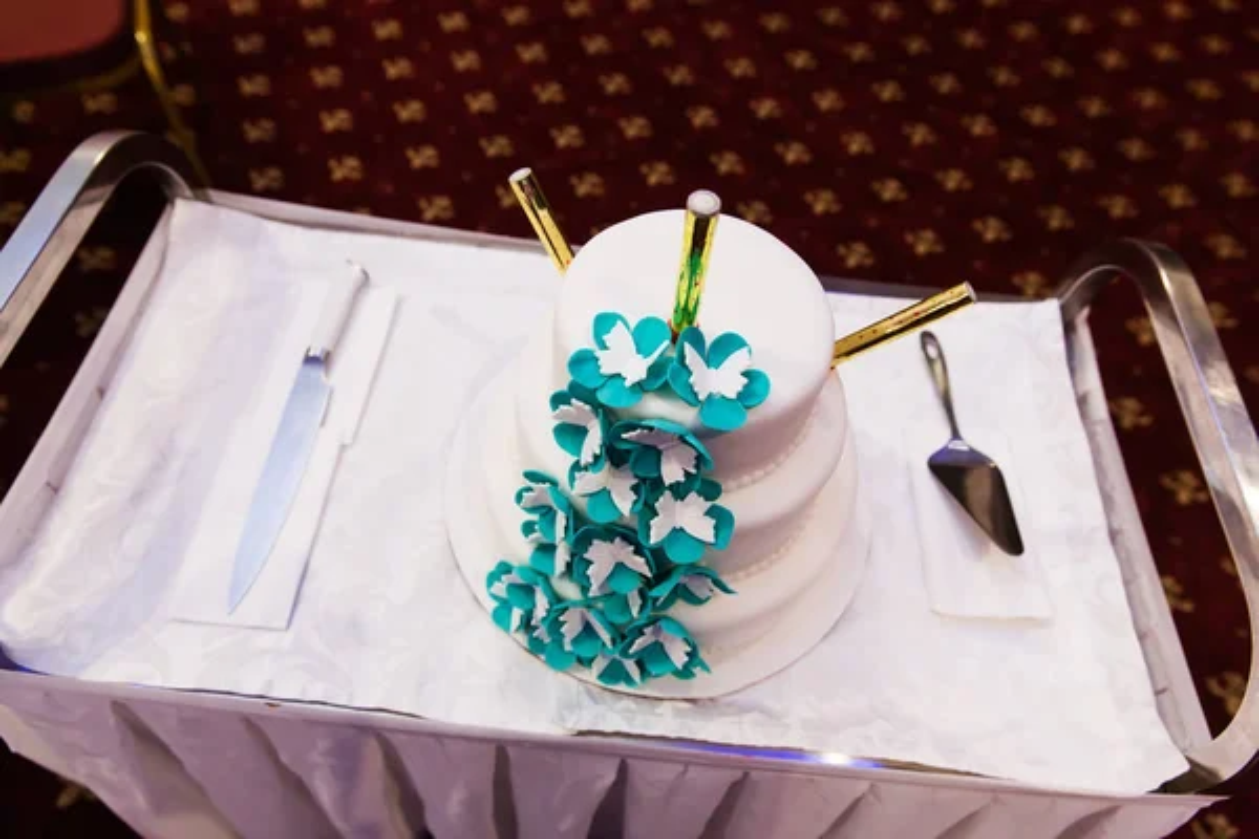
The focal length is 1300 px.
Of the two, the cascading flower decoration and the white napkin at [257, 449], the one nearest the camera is the cascading flower decoration.
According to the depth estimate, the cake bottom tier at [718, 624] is 101.8 centimeters from the camera.
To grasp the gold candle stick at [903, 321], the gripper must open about 1.8 centimeters.
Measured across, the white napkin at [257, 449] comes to 12.1 centimeters.
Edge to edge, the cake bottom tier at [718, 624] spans 34.7 centimeters.
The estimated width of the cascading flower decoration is 15.0 centimeters.
